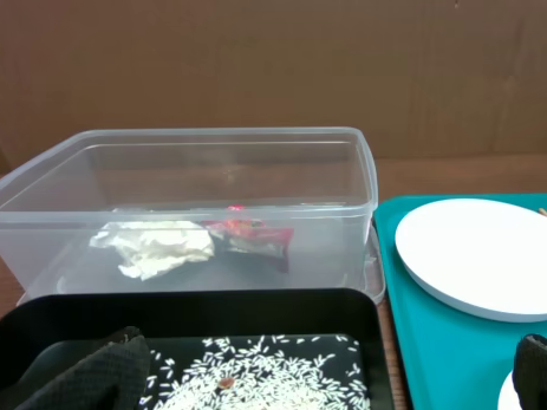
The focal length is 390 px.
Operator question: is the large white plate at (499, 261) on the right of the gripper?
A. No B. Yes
B. Yes
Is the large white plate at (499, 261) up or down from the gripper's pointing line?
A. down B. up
A. down
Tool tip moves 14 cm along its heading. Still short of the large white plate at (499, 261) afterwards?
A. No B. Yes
B. Yes
